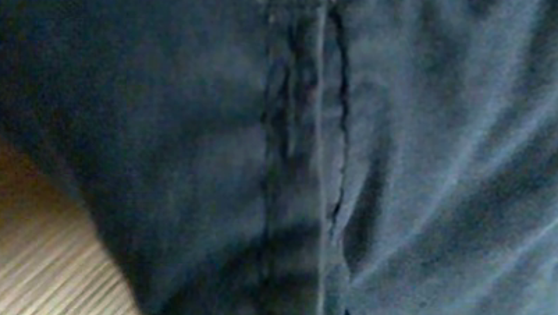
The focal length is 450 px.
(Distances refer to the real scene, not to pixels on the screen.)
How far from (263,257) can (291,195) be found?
0.043ft

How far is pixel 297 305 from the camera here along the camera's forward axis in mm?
83

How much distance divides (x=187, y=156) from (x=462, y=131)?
7.3 cm

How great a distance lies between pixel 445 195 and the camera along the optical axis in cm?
11.9

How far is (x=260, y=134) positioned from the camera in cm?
9.1

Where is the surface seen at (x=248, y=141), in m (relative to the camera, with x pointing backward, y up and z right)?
(-0.090, 0.003, -0.006)

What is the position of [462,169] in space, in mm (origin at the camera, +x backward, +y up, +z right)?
(-120, -3, 50)

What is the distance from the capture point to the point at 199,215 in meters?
0.09

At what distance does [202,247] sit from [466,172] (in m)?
0.07

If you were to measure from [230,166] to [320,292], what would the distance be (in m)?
0.03

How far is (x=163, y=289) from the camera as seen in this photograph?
92 mm

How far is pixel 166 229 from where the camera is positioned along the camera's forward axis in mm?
90

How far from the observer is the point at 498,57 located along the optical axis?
0.12 meters

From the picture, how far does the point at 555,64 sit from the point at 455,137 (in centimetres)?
4.1

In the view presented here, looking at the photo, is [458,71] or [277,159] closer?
[277,159]

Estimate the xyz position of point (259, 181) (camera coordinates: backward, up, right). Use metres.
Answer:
(-0.091, -0.005, -0.004)

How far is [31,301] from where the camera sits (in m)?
0.09

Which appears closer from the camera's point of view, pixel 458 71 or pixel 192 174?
pixel 192 174

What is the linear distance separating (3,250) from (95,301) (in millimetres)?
20

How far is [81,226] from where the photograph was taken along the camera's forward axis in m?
0.09
